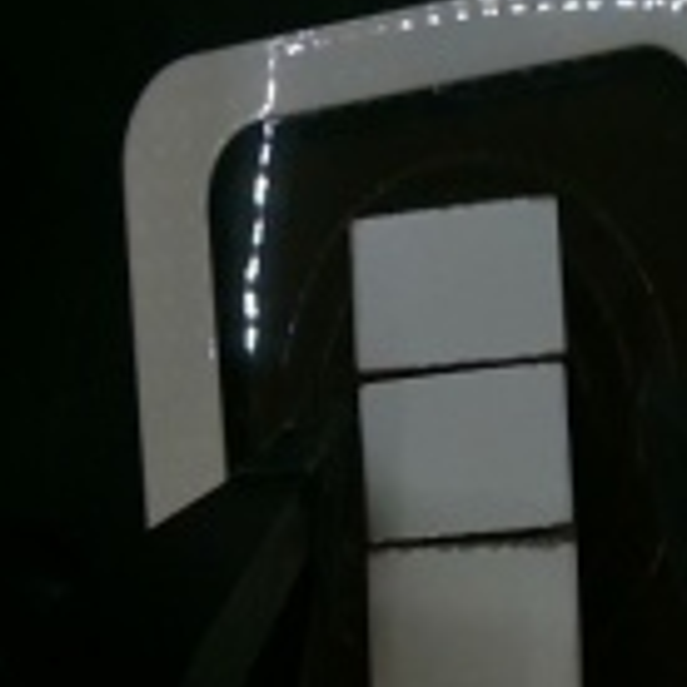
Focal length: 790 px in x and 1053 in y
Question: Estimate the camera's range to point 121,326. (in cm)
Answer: 23.7 centimeters.

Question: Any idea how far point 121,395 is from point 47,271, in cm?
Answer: 3.7 centimeters.

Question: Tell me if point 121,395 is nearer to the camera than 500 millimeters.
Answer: Yes.

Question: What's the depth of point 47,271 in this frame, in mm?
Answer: 246 millimeters.

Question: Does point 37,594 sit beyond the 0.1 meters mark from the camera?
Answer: Yes.

